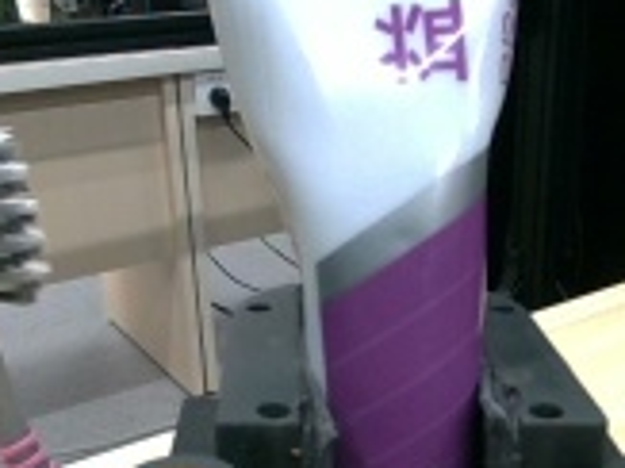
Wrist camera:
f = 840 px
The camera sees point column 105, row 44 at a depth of ninety-seven centimetres.
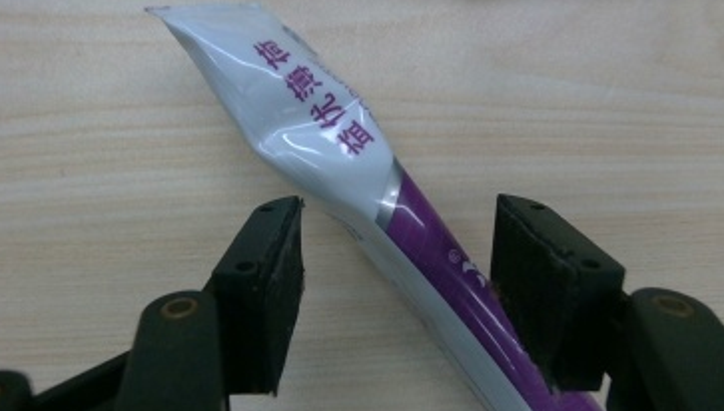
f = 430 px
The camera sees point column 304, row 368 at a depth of fifteen centimetres.
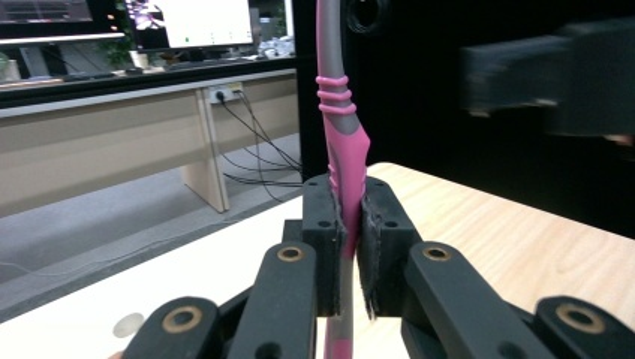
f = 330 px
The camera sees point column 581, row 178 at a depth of ninety-four centimetres.
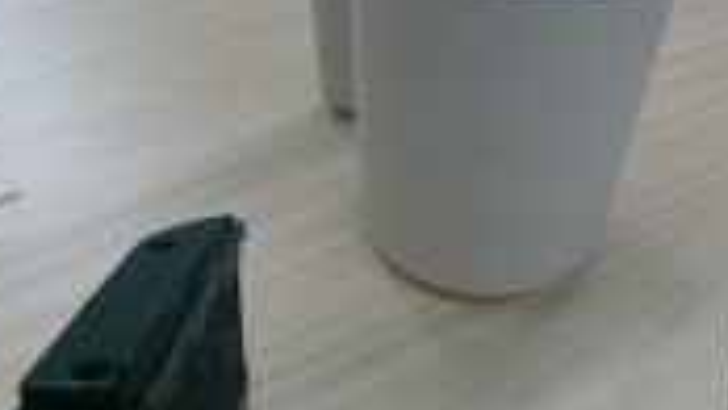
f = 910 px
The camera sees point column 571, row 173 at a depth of twenty centimetres.
